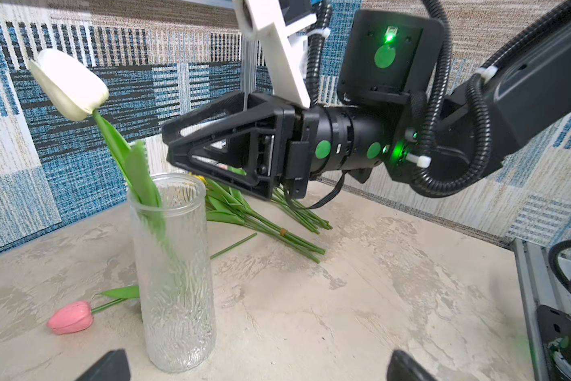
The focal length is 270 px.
Suppose the picture is shown in a mirror. Does the pink tulip @ (72, 318) then appear on the right?
yes
Moving your eyes downward from the top of the picture, which do you hit first: the pink tulip @ (72, 318) or the white tulip @ (74, 89)?
the white tulip
Which way should a virtual pan shift the view, left or right, so that the pink tulip @ (72, 318) drifts toward the edge?
right
A laser rangefinder at the camera fires one pulse that strikes both the pink tulip @ (72, 318) and the white tulip @ (74, 89). Does the reflection off the pink tulip @ (72, 318) come back later?
yes
